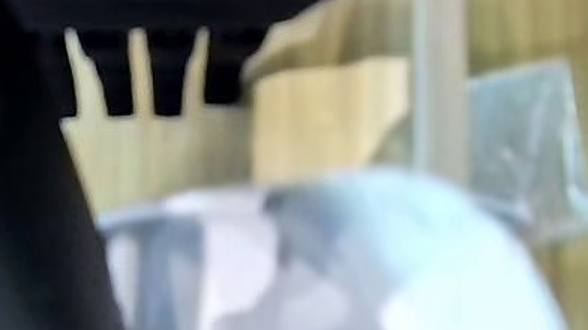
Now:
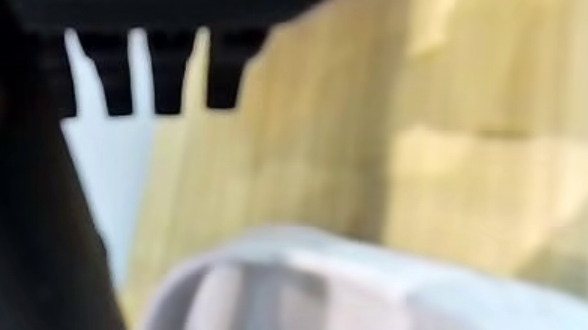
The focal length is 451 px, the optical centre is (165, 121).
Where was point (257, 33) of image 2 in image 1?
on the gripper
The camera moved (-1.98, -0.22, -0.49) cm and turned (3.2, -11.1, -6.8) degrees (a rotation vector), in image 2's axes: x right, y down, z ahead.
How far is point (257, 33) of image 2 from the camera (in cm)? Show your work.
In image 1: it moves with the camera, so can't triangulate
Estimated depth ~ 9.3 cm
